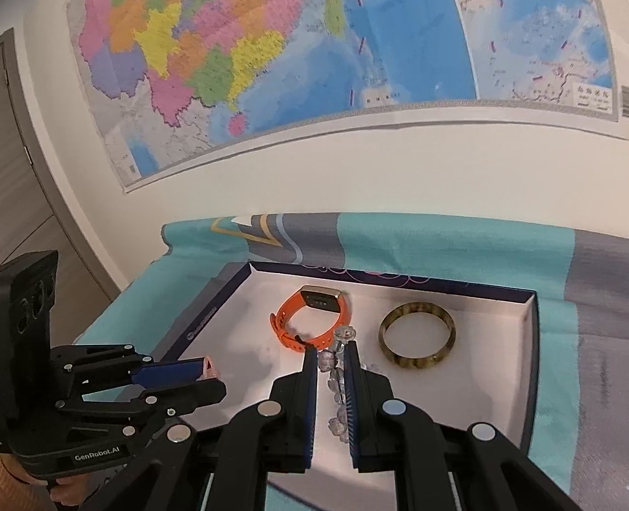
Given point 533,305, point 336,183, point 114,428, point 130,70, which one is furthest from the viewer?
point 130,70

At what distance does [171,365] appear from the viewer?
17.2cm

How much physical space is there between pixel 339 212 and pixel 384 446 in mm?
292

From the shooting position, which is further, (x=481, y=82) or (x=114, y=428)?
(x=481, y=82)

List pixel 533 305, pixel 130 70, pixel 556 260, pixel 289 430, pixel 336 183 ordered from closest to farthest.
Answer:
pixel 289 430 < pixel 533 305 < pixel 556 260 < pixel 336 183 < pixel 130 70

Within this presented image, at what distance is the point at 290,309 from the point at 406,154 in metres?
0.19

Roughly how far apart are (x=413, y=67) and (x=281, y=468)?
27.7 cm

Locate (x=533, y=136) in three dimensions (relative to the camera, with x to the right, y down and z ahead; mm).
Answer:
(181, -106, 179)

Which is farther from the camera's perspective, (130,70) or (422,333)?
(130,70)

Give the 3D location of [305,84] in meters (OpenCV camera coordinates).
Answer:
(-0.011, -0.177, 0.263)

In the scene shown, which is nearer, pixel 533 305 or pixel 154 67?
pixel 533 305

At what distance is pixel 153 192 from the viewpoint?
557mm

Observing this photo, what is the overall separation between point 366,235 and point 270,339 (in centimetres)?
14.8

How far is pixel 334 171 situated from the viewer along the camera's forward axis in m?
0.31

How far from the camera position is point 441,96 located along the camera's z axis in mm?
206

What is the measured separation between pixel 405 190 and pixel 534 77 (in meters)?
0.17

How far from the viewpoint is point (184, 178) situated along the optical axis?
18.36 inches

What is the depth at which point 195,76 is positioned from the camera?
31.6 cm

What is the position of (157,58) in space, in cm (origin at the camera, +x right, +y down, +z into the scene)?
(-24.2, -30.6, 32.1)

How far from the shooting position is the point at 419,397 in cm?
17.3

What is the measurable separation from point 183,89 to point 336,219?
11.61 inches

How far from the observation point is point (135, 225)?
2.393 ft

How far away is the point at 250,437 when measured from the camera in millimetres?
59
